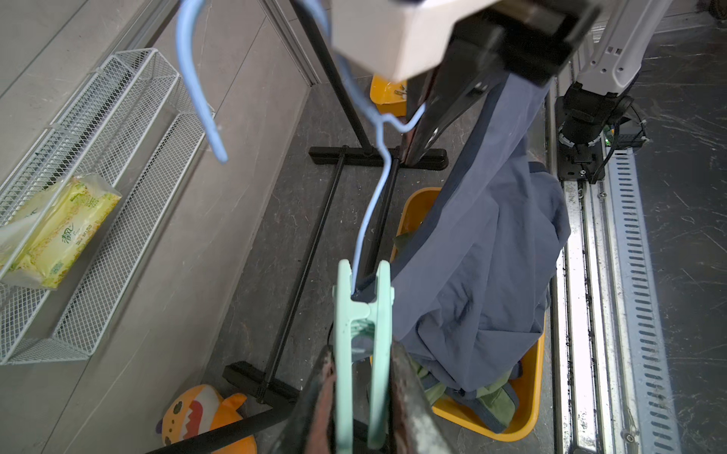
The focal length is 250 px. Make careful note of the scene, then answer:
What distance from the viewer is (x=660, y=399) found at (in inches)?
13.91

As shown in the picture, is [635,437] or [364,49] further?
[635,437]

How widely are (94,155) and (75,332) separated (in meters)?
0.256

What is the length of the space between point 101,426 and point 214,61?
0.751 meters

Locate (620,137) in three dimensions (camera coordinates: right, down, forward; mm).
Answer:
(501, -144, 495)

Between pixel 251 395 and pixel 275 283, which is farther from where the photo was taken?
pixel 275 283

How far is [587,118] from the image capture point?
439 millimetres

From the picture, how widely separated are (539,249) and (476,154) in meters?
0.206

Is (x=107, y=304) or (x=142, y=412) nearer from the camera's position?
(x=107, y=304)

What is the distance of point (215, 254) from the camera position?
25.80 inches

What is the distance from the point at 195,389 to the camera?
53.6cm

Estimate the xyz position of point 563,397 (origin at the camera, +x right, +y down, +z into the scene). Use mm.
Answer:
(306, 258, 388)

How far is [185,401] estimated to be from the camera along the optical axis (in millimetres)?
513

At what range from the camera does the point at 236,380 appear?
1.790 ft

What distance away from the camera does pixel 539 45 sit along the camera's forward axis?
12.3 cm

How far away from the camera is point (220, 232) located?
0.665 meters

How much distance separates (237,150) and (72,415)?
1.901 ft

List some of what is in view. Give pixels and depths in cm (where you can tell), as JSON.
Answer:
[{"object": "pale mint green plastic clothespin", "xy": [345, 314], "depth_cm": 8.5}, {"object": "pale blue wire hanger", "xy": [370, 209]}]
